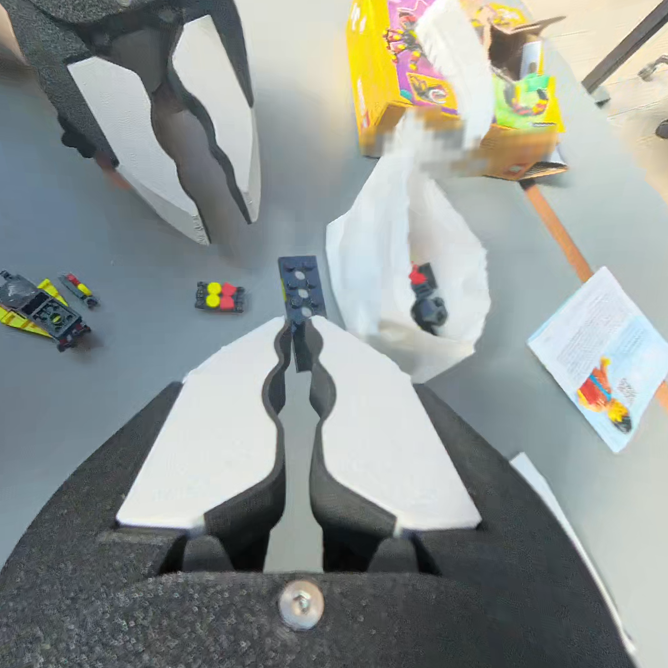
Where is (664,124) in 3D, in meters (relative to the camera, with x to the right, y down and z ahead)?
(1.540, -0.979, 1.949)

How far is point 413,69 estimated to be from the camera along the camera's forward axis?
0.283m

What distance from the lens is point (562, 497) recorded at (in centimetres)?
26.8

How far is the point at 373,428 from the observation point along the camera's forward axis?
3.22 inches

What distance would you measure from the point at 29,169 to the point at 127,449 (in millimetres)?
236

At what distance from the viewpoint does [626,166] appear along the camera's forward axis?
425 millimetres

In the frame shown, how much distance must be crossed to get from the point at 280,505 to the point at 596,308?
356 mm

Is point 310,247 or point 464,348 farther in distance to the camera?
point 310,247

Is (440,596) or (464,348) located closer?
(440,596)

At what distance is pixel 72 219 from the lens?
210 millimetres

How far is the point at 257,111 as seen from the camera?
28.4 cm

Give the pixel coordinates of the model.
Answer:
(35, 308)

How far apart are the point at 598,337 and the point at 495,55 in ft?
0.903

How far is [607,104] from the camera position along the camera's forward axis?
6.327 feet

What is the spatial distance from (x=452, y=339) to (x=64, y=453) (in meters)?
0.207

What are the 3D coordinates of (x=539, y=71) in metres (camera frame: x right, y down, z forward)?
(0.190, -0.247, 0.380)

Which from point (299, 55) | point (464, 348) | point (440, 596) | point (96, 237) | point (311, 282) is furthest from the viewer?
point (299, 55)

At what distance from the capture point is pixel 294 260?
0.151m
